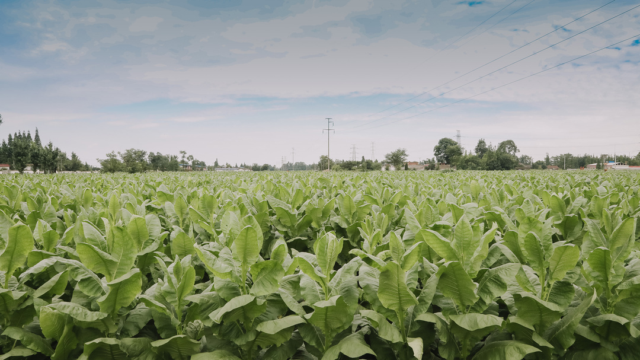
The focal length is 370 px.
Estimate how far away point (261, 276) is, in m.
2.050
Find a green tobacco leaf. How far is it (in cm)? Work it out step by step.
Location: (77, 311)
Edges: (41, 308), (106, 317)
Span in pixels = sqrt((106 - 41)^2 + (317 - 308)^2) = 66 px
Physical span: about 34.0 cm
Depth = focal length * physical span / span in pixels = 370 * 34.0 / 66 = 190.6 cm
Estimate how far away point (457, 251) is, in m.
2.214
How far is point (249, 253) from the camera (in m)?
2.075
